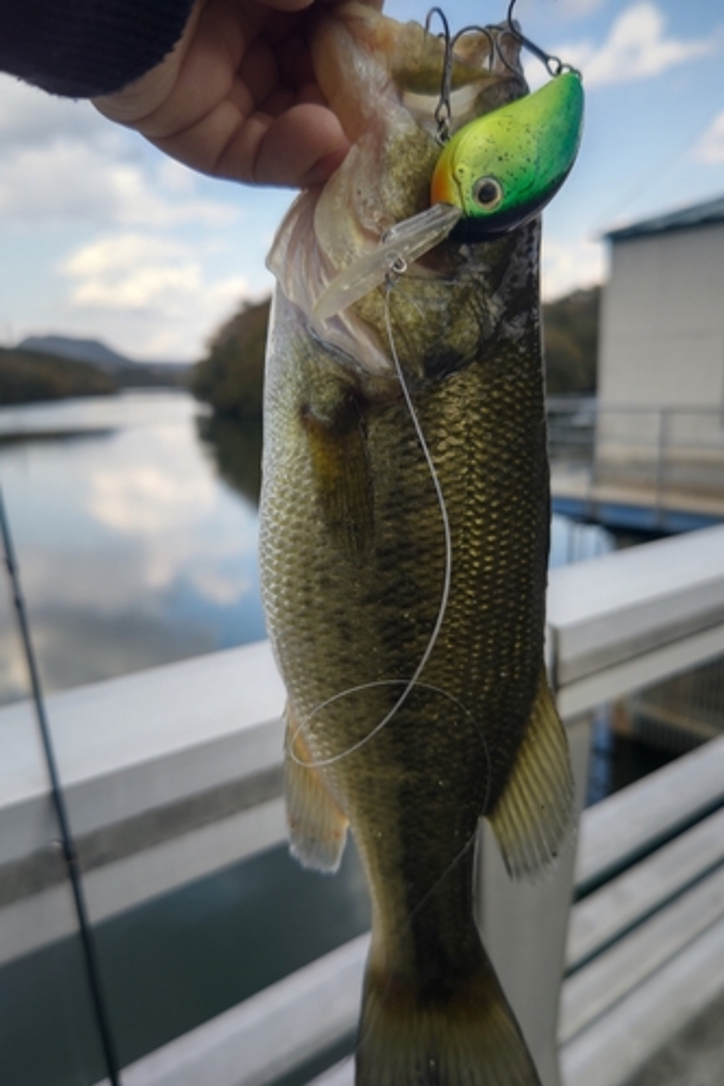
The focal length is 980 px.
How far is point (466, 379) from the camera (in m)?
0.37
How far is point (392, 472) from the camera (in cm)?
36.7
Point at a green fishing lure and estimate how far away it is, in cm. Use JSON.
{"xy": [512, 157], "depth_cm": 28.6}
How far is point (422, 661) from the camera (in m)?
0.37
